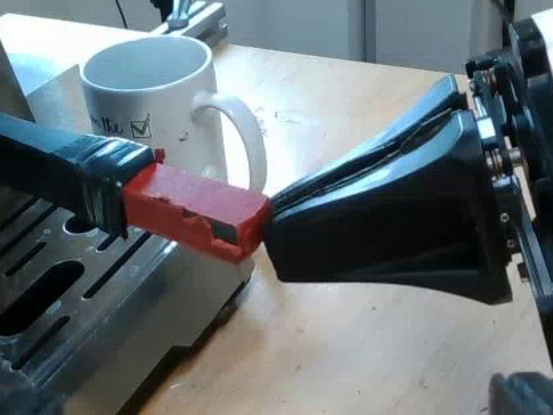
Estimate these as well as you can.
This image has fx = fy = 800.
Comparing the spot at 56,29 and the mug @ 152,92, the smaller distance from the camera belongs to the mug @ 152,92.
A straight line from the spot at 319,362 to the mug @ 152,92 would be 7.1 in long.
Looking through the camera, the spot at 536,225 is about 8.4 in away.
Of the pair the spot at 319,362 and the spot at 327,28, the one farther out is the spot at 327,28.
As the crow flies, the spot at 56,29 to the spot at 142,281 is 20.1 in.
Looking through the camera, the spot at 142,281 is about 14.7 in away.
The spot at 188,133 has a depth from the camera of 19.0 in.
